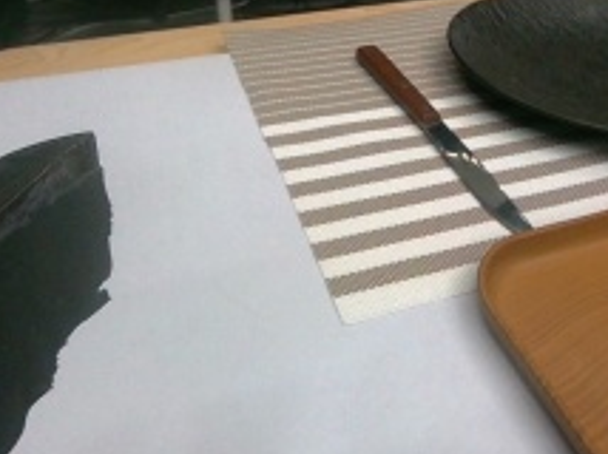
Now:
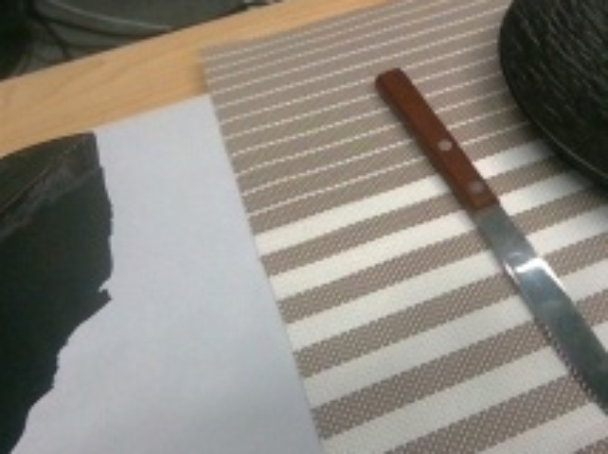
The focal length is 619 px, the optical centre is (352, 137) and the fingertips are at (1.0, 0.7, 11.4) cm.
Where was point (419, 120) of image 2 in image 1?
[386, 71]
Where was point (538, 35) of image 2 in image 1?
[477, 31]
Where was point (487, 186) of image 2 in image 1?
[434, 109]
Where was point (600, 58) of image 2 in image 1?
[521, 50]
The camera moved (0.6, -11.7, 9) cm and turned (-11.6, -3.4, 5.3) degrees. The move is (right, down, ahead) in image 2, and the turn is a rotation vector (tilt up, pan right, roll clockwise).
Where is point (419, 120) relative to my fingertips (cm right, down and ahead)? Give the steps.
Same point in image 1: (386, 71)
Lens distortion: small
Corrected for the turn = (386, 71) rotated by (11.6, 3.4, -5.3) degrees = (413, -66)
Disparity in y = -66 - 120 = -186 px
Pixels from centre = -66 - 137 = -203 px
Depth = (focal length * move down - pixels from centre * move ahead) / disparity = (619 * (-11.7) - (-203) * 9) / (-186) = (-7242.3 - (-1827)) / (-186) = -5415.3 / (-186) = 29.1 cm
Right of the camera = (x - centre x) * depth / focal length = (419 - 352) * 29.1 / 619 = 3.1 cm
Down from the camera = (y - centre y) * depth / focal length = (120 - 137) * 29.1 / 619 = -0.8 cm
From the fingertips = (right, down, depth) - fingertips = (3.1, -0.8, 29.1) - (1.0, 0.7, 11.4) = (2.1, -1.5, 17.7) cm
Between the fingers? no
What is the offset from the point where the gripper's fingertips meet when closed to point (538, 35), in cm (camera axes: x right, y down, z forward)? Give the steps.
Same point in image 1: (477, 31)
Lens distortion: small
Corrected for the turn = (477, 31) rotated by (11.6, 3.4, -5.3) degrees = (507, -121)
Disparity in y = -121 - 35 = -156 px
Pixels from centre = -121 - 137 = -258 px
Depth = (focal length * move down - pixels from centre * move ahead) / disparity = (619 * (-11.7) - (-258) * 9) / (-156) = (-7242.3 - (-2322)) / (-156) = -4920.3 / (-156) = 31.5 cm
Right of the camera = (x - centre x) * depth / focal length = (538 - 352) * 31.5 / 619 = 9.5 cm
Down from the camera = (y - centre y) * depth / focal length = (35 - 137) * 31.5 / 619 = -5.2 cm
From the fingertips = (right, down, depth) - fingertips = (9.5, -5.2, 31.5) - (1.0, 0.7, 11.4) = (8.5, -5.9, 20.1) cm
Between the fingers? no
